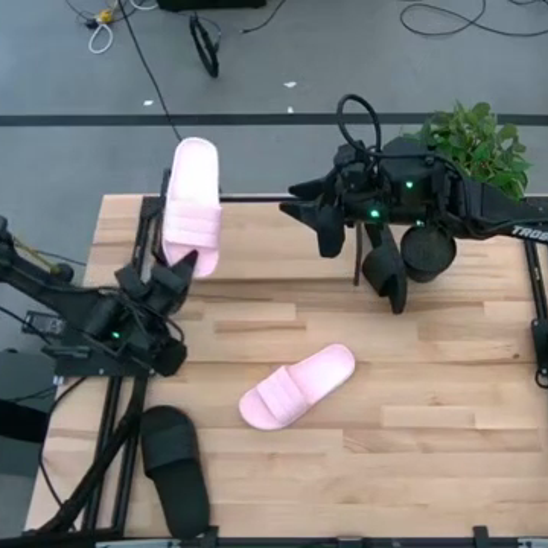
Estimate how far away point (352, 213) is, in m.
0.65
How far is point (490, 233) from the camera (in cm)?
63.4
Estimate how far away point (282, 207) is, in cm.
67.6
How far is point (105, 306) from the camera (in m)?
0.73
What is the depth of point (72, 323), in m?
0.72
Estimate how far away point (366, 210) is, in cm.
64.6
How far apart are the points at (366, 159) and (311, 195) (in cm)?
11.3
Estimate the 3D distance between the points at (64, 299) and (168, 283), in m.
0.15
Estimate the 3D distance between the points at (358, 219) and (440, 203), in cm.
11.9
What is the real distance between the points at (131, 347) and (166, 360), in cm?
6.1
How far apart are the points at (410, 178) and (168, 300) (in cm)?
47.1
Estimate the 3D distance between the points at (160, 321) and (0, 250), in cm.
25.6
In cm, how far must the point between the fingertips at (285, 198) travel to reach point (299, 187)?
2.7
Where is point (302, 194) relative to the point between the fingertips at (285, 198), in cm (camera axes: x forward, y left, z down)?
1.6, -2.3, -0.9
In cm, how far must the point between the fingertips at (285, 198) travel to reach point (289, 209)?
3.3
